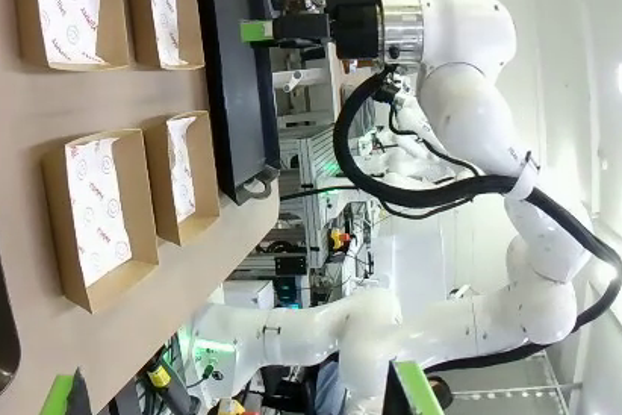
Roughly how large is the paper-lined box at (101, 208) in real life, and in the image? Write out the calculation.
Real size ~ 15.3 cm
Opposite edges: (90, 137), (115, 299)
Apparent size = sqrt((115 - 90)**2 + (299 - 137)**2) = 164 px
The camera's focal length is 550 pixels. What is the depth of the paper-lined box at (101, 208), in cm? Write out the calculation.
Distance from the camera = focal length * real size / apparent size = 550 * 15.3 / 164 = 51.3 cm
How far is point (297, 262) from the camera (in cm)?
271.0
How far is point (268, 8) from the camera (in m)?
1.016
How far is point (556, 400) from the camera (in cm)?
398.6
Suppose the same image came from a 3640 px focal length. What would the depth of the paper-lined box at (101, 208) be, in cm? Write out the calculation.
Distance from the camera = focal length * real size / apparent size = 3640 * 15.3 / 164 = 339.6 cm
